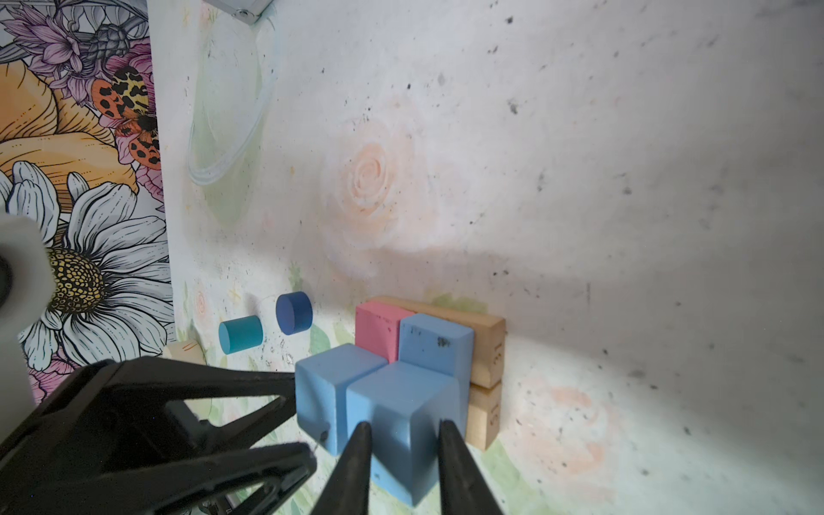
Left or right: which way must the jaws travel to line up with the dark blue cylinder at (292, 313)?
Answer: left
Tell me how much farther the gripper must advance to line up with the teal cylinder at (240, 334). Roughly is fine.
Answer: about 16 centimeters
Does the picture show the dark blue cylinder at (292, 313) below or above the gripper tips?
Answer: above
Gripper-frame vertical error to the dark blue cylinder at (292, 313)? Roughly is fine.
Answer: down by 4 centimeters
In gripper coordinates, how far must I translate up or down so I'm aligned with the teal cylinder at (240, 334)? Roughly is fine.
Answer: down by 9 centimeters
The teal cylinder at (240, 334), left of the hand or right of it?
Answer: left
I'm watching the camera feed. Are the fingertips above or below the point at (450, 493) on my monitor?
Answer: above
